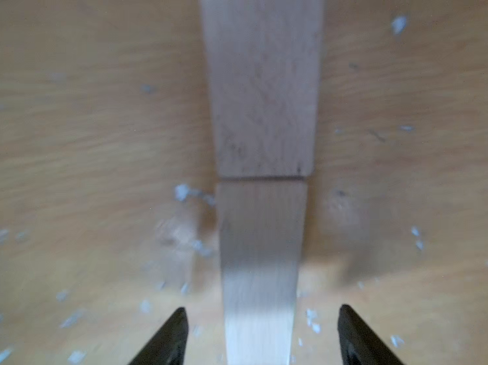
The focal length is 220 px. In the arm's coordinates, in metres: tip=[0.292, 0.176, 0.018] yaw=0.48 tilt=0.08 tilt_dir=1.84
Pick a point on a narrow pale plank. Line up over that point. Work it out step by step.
Narrow pale plank: pixel (270, 264)
Going straight down, the gripper lands at: (259, 318)
Error right in the picture ≈ 0.004 m
Error up in the picture ≈ 0.027 m
Picture right, in the arm's axes = (cos(yaw), sin(yaw)) = (cos(0.48), sin(0.48)) = (0.887, 0.462)
Picture up, in the arm's axes = (-sin(yaw), cos(yaw)) = (-0.462, 0.887)
Move = error right × picture right + error up × picture up = 0.004 × (0.887, 0.462) + 0.027 × (-0.462, 0.887) = (-0.009, 0.026) m
Target = tip + move = (0.292, 0.176) + (-0.009, 0.026) = (0.283, 0.202) m
Distance to move = √((-0.009)² + 0.026²) = 0.028 m
Lined up before moving (within 0.02 m)? 0.028 ≥ 0.02, so no
